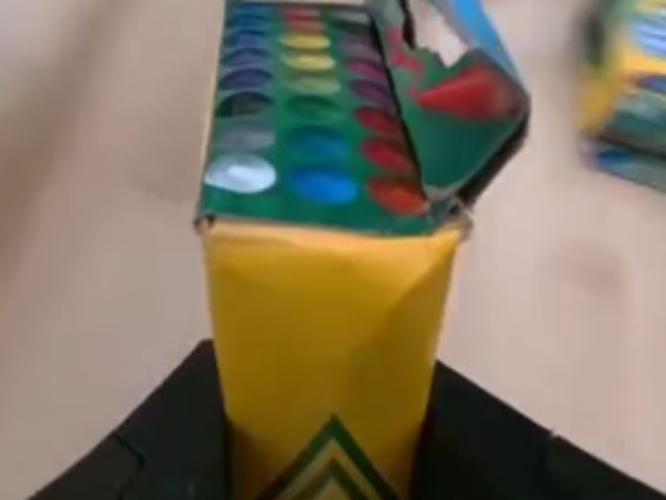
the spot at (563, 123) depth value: 341 mm
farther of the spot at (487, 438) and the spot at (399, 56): The spot at (399, 56)
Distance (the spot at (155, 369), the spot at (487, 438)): 156 mm
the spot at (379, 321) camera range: 76 mm
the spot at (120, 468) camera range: 67 mm
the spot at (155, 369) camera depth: 215 mm
